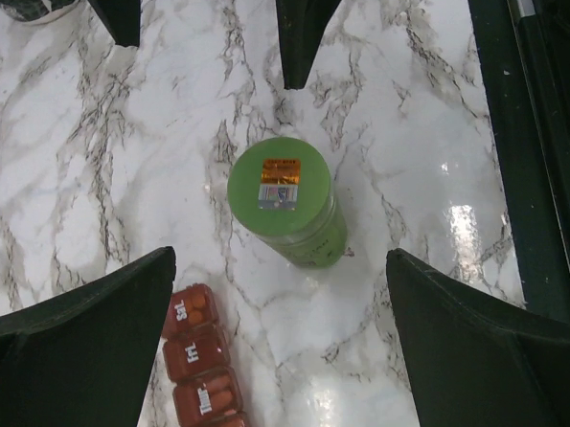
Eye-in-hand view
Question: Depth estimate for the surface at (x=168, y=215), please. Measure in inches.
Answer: 12.0 inches.

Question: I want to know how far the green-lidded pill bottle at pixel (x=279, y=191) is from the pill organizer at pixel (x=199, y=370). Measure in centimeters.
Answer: 13.9 centimeters.

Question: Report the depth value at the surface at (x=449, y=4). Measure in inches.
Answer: 11.9 inches.

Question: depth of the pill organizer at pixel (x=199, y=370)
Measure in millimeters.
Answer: 240 millimeters.

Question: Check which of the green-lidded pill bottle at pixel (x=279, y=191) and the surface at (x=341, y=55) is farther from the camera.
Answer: The surface at (x=341, y=55).

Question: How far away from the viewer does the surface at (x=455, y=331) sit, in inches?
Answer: 3.4 inches.

